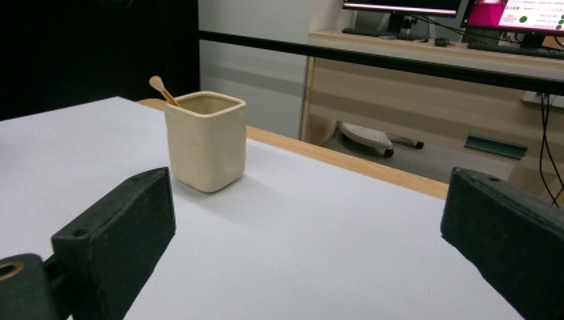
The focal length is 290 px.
I'd like the distance from the camera to the cream square ceramic cup.
A. 0.483 m
B. 0.316 m
B
Does the cream square ceramic cup fit in 0.06 m of space side to side?
A. Yes
B. No
B
